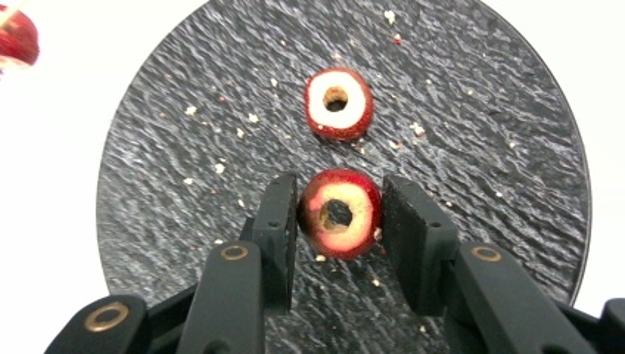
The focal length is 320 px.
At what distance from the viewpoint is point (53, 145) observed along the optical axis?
191 mm

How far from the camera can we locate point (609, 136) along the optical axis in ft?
0.443

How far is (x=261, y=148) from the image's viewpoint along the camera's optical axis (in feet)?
0.508

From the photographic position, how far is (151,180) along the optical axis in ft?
0.516

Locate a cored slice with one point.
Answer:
(339,214)

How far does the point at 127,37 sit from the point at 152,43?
18mm

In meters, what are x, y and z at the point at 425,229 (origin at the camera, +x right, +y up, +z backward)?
(0.025, -0.012, -0.072)

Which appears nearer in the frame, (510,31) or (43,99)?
(510,31)

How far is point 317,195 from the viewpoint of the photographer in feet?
0.299

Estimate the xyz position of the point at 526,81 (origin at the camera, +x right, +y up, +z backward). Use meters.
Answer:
(0.084, 0.037, -0.125)

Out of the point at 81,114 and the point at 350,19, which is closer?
the point at 350,19

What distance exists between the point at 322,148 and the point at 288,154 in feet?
0.054

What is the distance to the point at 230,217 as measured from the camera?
154 mm

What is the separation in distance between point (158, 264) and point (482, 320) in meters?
0.143

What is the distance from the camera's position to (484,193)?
0.423 feet

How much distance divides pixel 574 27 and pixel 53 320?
30.1 cm

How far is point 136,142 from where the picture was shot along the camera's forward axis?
0.517 feet

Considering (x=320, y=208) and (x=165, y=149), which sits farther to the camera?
(x=165, y=149)
